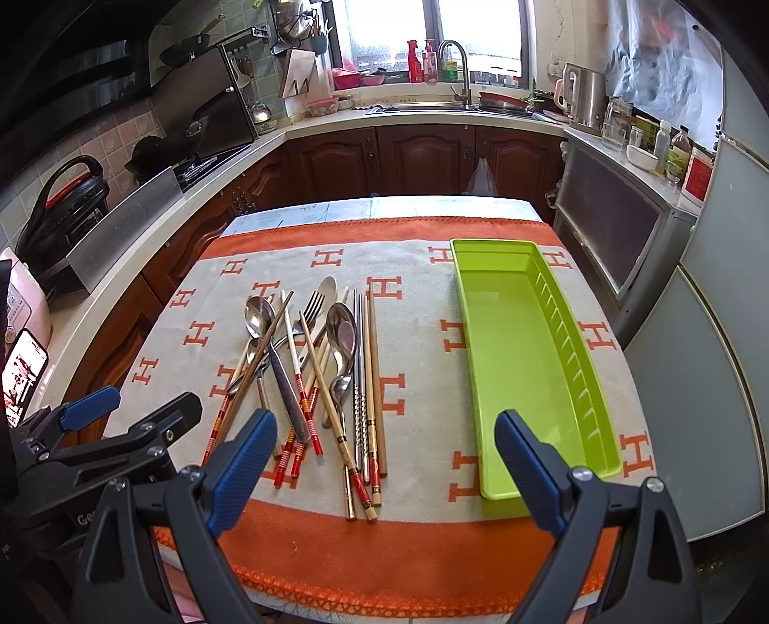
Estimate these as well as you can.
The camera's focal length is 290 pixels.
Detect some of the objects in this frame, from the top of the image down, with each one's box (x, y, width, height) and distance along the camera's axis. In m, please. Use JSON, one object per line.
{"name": "orange and white tablecloth", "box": [107, 216, 547, 406], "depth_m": 0.178}
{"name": "green plastic tray", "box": [450, 239, 171, 262], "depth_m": 0.285}
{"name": "wooden chopstick", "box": [211, 290, 83, 163], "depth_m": 0.257}
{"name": "metal fork", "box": [226, 290, 99, 106], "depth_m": 0.347}
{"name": "metal spoon", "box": [245, 296, 65, 148], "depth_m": 0.335}
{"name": "metal spoon", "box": [327, 303, 30, 124], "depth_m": 0.304}
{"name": "wooden chopstick", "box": [362, 306, 20, 200], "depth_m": 0.230}
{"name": "wooden chopstick", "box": [299, 311, 78, 210], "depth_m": 0.197}
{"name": "wooden chopstick", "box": [291, 386, 27, 94], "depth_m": 0.237}

